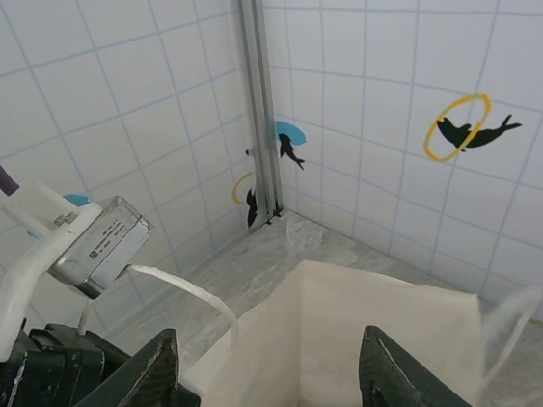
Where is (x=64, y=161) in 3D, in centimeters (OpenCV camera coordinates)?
(-26.7, -5.4, 47.7)

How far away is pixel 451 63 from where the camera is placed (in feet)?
1.457

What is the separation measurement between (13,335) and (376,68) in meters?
0.497

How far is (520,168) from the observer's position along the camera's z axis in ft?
1.473

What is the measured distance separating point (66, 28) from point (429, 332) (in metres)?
0.496

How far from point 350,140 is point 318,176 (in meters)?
0.109

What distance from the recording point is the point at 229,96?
2.100 ft

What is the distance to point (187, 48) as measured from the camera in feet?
1.809

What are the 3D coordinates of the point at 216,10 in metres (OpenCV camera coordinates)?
(-0.082, -0.289, 0.564)

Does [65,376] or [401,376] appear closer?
[401,376]

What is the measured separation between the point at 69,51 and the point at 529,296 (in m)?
0.672

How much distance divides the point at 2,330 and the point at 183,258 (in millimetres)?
557

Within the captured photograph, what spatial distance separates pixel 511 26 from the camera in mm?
389

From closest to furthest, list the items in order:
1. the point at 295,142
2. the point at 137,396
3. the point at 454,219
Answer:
the point at 137,396 → the point at 454,219 → the point at 295,142

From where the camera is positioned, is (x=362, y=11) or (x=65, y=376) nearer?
(x=65, y=376)

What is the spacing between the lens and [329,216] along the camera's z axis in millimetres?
723

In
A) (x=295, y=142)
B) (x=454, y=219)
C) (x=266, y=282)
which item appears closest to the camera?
(x=454, y=219)

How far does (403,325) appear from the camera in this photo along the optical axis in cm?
32.3

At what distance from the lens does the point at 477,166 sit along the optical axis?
19.03 inches

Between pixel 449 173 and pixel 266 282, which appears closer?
pixel 449 173

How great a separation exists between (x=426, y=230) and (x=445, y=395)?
565 mm

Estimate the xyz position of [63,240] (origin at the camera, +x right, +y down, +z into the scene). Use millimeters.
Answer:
(-88, 16, 156)

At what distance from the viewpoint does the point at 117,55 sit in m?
0.480
